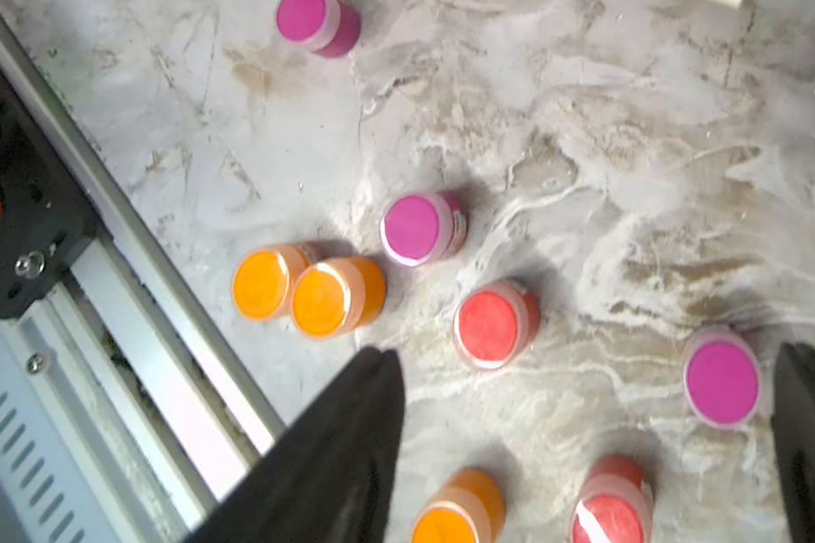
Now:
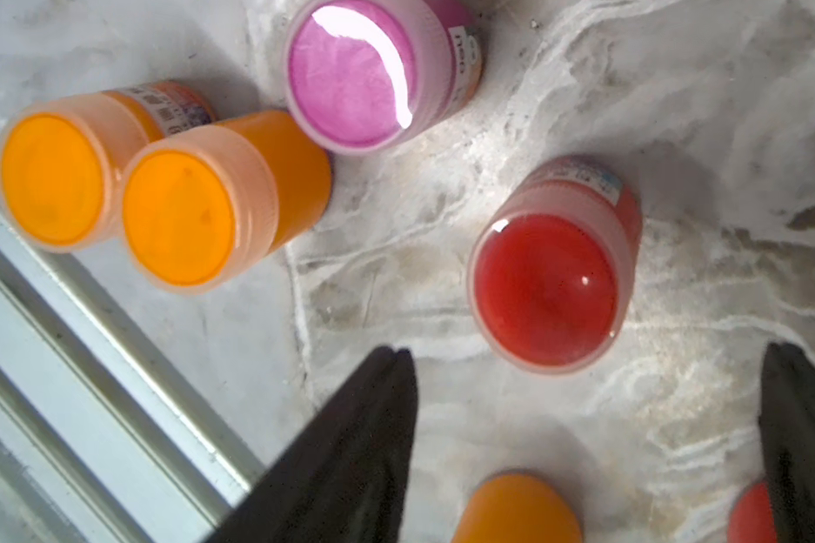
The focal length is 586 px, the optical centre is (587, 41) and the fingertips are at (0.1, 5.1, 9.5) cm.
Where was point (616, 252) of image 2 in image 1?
[527, 327]
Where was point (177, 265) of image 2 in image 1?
[316, 326]
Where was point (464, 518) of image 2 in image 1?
[437, 498]
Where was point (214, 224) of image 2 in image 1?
[335, 306]
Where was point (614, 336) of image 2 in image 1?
[525, 378]
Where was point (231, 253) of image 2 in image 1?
[341, 321]
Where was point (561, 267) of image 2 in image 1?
[500, 336]
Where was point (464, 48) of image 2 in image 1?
[459, 221]
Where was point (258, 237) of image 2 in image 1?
[353, 317]
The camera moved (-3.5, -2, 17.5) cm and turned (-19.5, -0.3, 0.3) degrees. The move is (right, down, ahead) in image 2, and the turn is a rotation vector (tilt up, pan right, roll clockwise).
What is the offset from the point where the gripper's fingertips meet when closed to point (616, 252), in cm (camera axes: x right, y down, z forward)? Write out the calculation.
In image 1: (527, 327)
Lens distortion: small, but non-square pixels can throw off triangulation
Depth ≈ 11.6 cm
Right of the camera ≈ 0.6 cm
Down from the camera ≈ 3.9 cm
Offset = (right, down, depth) - fingertips = (0.6, 3.9, 11.6) - (0.1, 5.1, 9.5) = (0.5, -1.2, 2.1) cm
Between the fingers? no
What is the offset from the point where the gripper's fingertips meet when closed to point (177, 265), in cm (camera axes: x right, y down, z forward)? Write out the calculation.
In image 1: (316, 326)
Lens distortion: small
Corrected for the turn = (316, 326) rotated by (19.5, 0.3, -0.3) degrees = (346, 108)
Parallax in x = 346 - 177 = 169 px
Pixels from centre = 346 - 587 = -241 px
Depth = (focal length · move right - pixels from centre · move ahead) / parallax = (586 · (-3.5) - (-241) · 17.5) / 169 = (-2051 - (-4217.5)) / 169 = 2166.5 / 169 = 12.8 cm
Right of the camera ≈ -9.0 cm
Down from the camera ≈ 4.6 cm
Offset = (right, down, depth) - fingertips = (-9.0, 4.6, 12.8) - (0.1, 5.1, 9.5) = (-9.1, -0.5, 3.3) cm
Between the fingers? no
